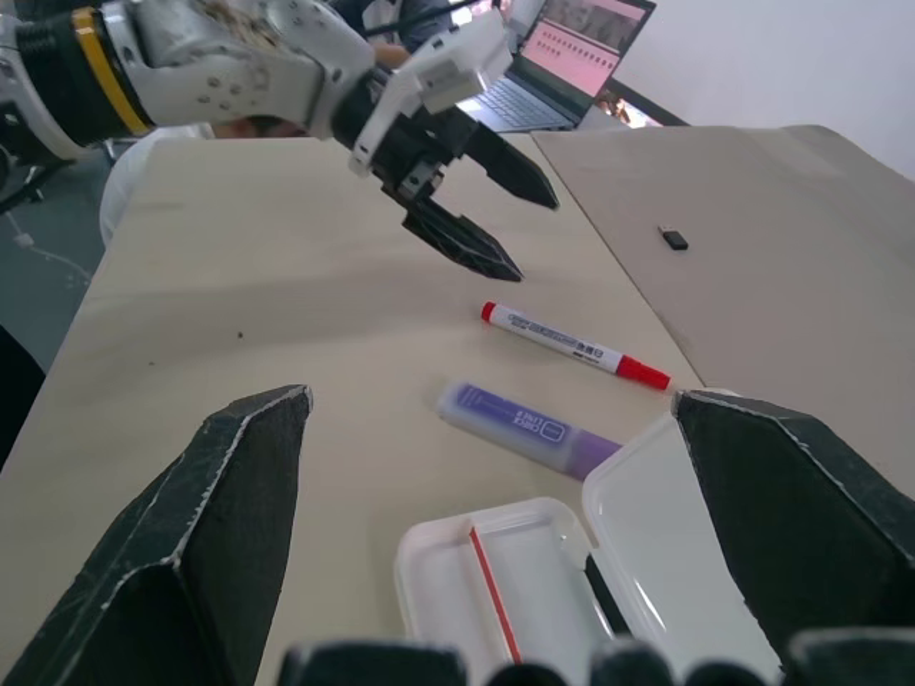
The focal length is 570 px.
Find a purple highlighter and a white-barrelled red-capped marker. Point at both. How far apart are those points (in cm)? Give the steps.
Purple highlighter: at (566, 449), depth: about 29.6 cm
White-barrelled red-capped marker: at (501, 315), depth: about 37.7 cm
Gap across the image: about 7.9 cm
Depth gap = 37.7 - 29.6 = 8.1 cm
Total distance = sqrt(gap across the image^2 + depth gap^2) = sqrt(7.9^2 + 8.1^2) = 11.3 cm
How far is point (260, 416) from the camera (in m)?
0.080
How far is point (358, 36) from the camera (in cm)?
31.2
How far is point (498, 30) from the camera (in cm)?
27.8
